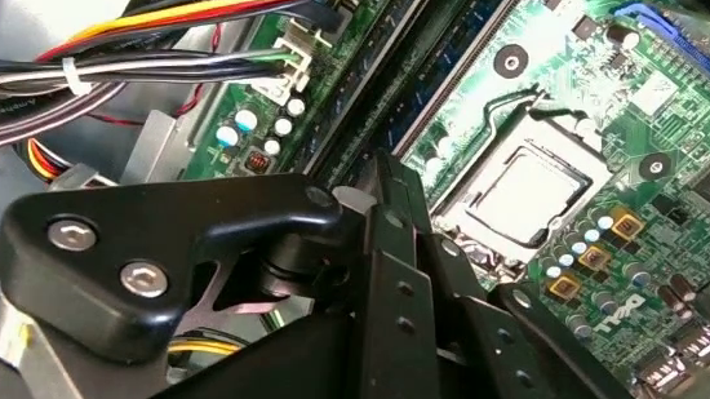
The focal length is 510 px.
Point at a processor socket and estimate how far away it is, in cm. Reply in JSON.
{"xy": [535, 174], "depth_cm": 19.5}
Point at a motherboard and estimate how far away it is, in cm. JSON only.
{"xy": [575, 114], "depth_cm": 18.6}
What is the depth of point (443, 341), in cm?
10.5
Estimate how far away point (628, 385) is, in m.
0.261
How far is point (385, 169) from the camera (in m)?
0.151
